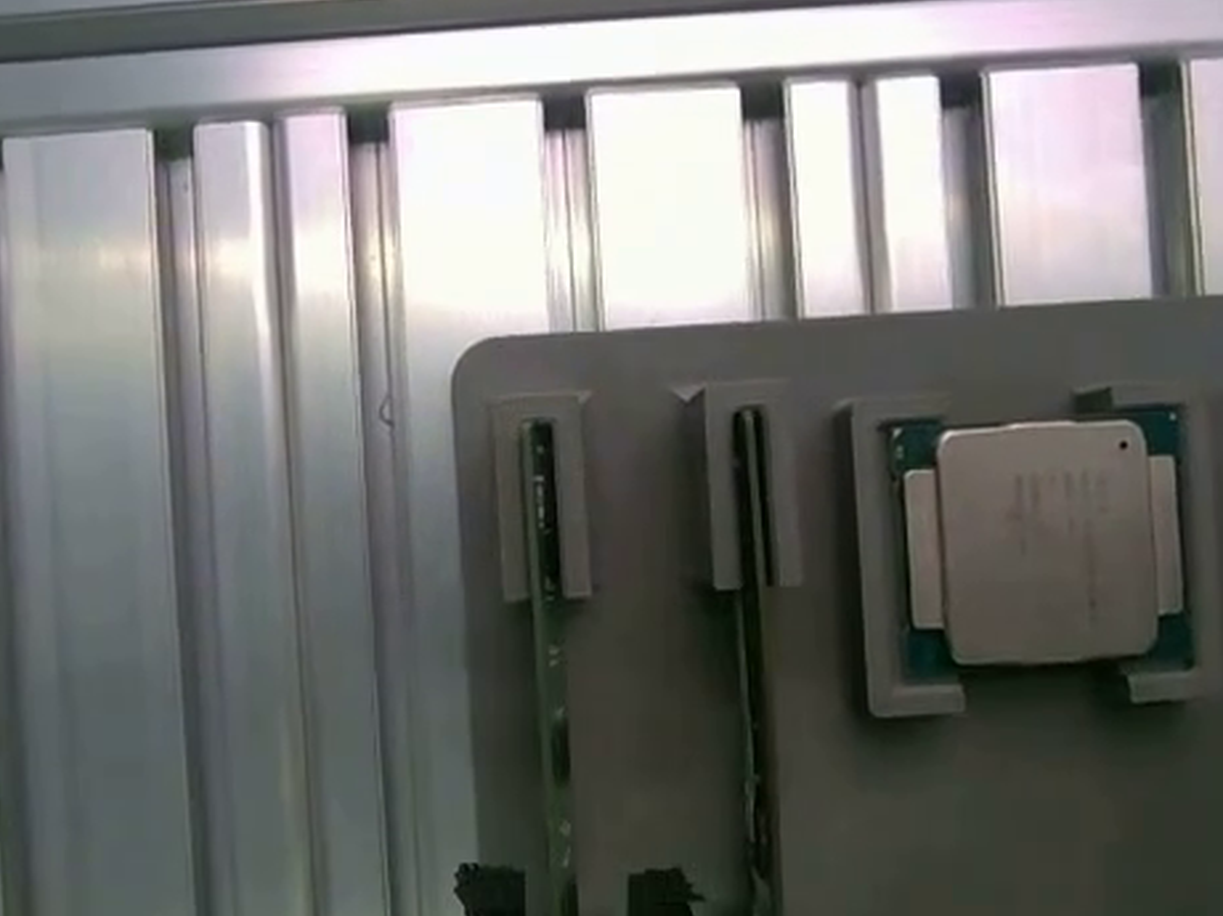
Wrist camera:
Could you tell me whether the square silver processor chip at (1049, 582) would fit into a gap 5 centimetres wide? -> Yep
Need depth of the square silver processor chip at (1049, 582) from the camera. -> In camera coordinates, the square silver processor chip at (1049, 582) has a depth of 18.5 centimetres.
